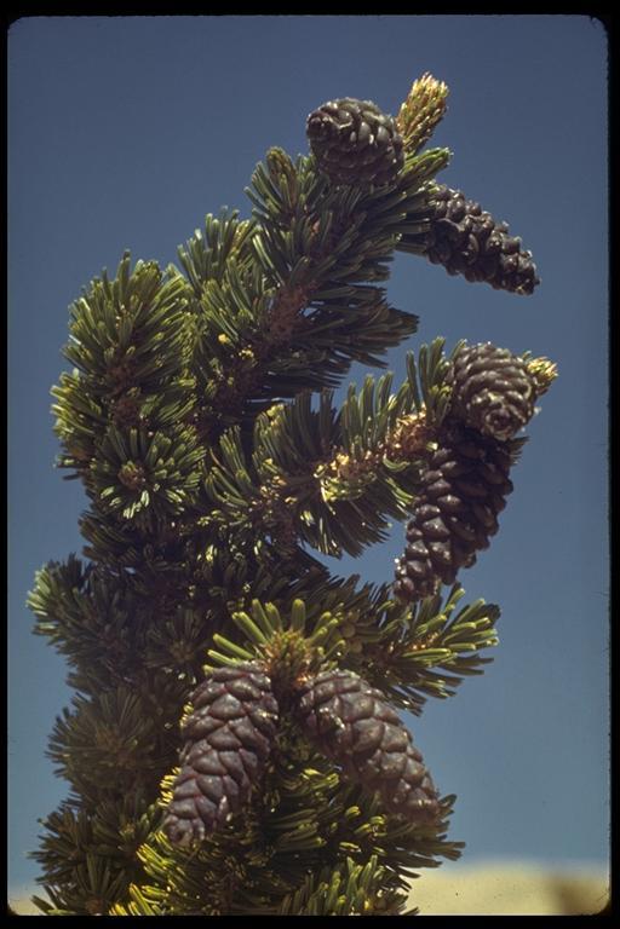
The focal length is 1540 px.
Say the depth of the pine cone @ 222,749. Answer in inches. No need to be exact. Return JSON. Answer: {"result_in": 23}
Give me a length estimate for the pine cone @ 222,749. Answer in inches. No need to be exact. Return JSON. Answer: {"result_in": 3}
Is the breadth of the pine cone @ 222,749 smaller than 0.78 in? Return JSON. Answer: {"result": false}
